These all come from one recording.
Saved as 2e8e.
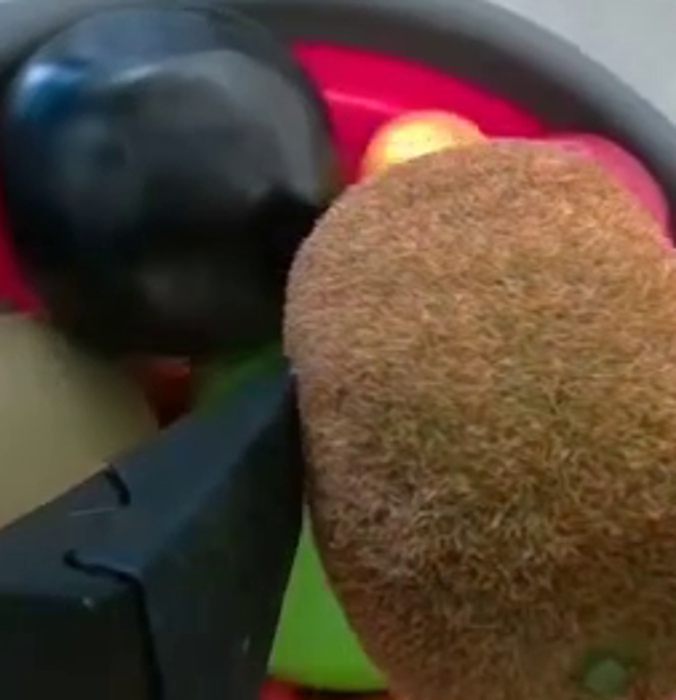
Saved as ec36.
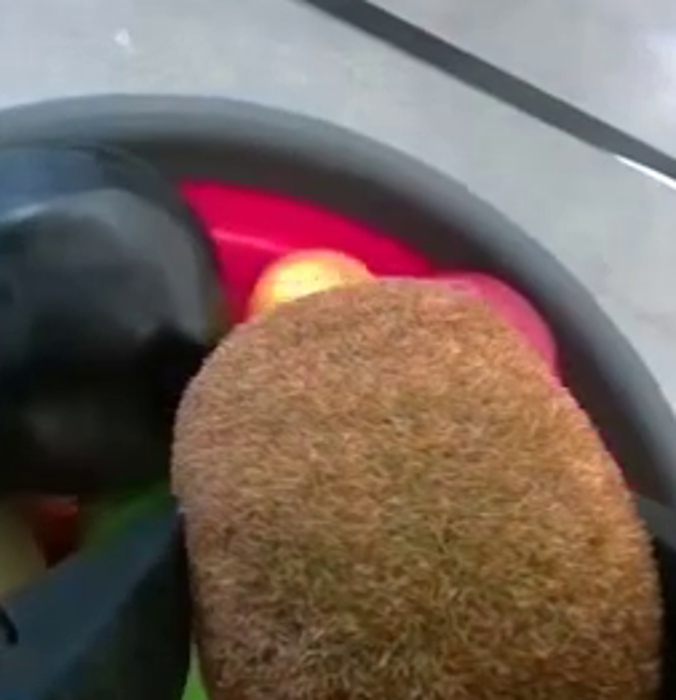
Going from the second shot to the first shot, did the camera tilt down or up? Down.
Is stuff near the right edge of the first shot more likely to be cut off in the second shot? No.
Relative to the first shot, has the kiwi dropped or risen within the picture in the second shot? Dropped.
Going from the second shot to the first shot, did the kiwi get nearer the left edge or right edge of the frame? Right edge.
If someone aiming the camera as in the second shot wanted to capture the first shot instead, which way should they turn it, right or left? Left.
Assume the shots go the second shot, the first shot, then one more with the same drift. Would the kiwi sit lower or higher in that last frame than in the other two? Higher.
